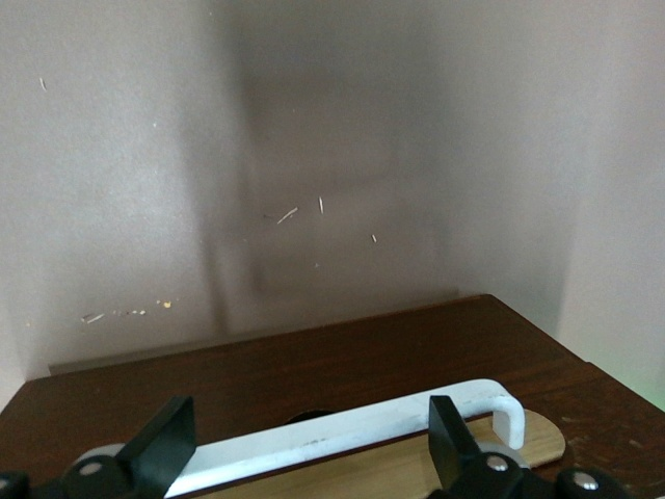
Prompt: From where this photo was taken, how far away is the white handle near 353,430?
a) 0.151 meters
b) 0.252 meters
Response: a

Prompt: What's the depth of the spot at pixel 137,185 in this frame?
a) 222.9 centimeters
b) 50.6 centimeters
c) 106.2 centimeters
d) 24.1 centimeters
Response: d

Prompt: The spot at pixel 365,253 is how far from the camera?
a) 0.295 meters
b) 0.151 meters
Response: a

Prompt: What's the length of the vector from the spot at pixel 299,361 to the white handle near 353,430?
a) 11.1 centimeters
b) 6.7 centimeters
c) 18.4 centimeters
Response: a

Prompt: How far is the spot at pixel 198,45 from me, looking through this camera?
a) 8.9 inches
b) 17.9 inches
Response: a

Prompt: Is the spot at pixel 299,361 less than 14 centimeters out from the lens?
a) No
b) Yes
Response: a

